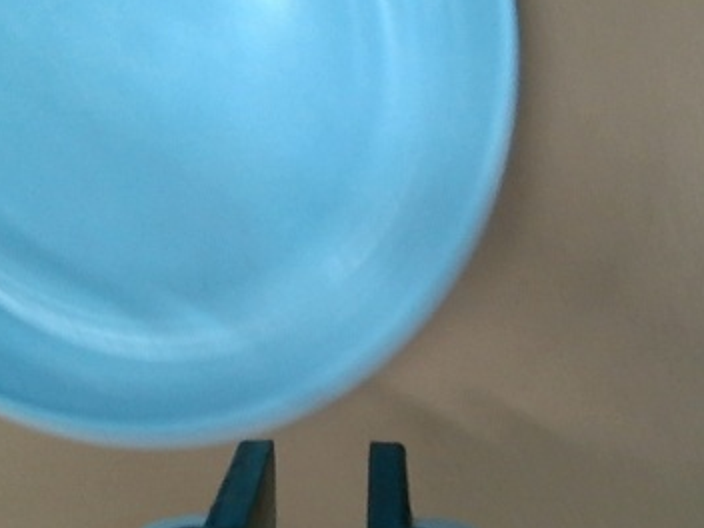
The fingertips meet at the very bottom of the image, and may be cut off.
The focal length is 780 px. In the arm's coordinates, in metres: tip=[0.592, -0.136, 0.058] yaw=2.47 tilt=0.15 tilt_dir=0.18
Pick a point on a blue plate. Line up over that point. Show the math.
Blue plate: pixel (121, 75)
Where the gripper would land: (352, 393)
Error right in the picture ≈ -0.060 m
Error up in the picture ≈ 0.093 m
Picture right, in the arm's axes = (cos(yaw), sin(yaw)) = (cos(2.47), sin(2.47)) = (-0.783, 0.622)
Picture up, in the arm's axes = (-sin(yaw), cos(yaw)) = (-0.622, -0.783)
Move = error right × picture right + error up × picture up = -0.060 × (-0.783, 0.622) + 0.093 × (-0.622, -0.783) = (-0.011, -0.110) m
New position = tip + move = (0.592, -0.136) + (-0.011, -0.110) = (0.581, -0.246) m
Distance to move = √((-0.011)² + (-0.110)²) = 0.111 m
Lined up before moving (within 0.02 m)? 0.111 ≥ 0.02, so no
